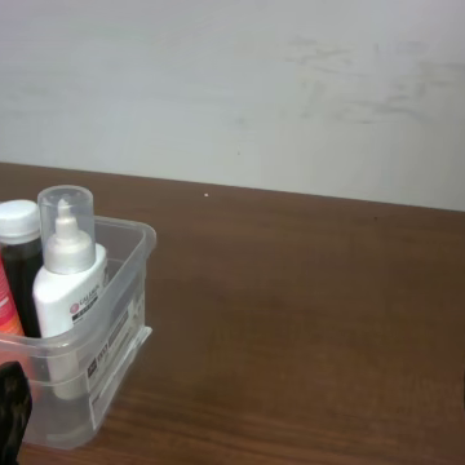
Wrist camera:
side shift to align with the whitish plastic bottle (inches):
3.8 to the left
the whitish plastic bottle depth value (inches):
9.7
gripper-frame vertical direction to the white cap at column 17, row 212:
down
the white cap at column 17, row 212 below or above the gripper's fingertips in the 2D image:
above
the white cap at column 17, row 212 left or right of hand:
left
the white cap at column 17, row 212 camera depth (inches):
11.0
